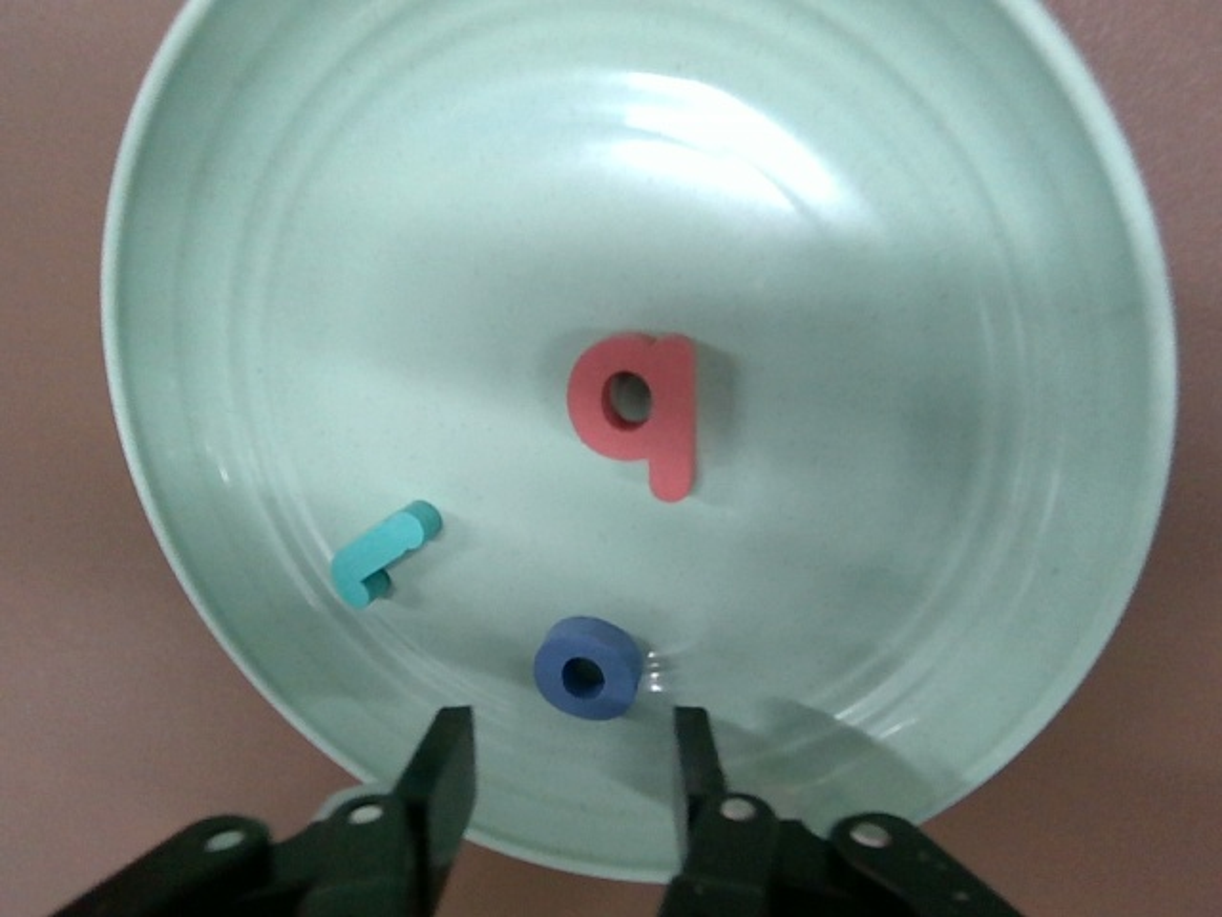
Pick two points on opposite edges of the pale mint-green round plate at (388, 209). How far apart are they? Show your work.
True span ≈ 19.5 cm
Edges: (123, 439), (1169, 439)
Apparent span = 1169 - 123 = 1046 px
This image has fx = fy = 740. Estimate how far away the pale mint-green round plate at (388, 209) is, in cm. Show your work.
Depth = focal length · true span / apparent span = 740 · 19.5 / 1046 = 13.8 cm
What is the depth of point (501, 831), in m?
0.171
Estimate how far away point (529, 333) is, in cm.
15.1
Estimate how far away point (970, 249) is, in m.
0.122
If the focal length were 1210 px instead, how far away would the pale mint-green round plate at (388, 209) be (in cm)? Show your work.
Depth = focal length · true span / apparent span = 1210 · 19.5 / 1046 = 22.6 cm
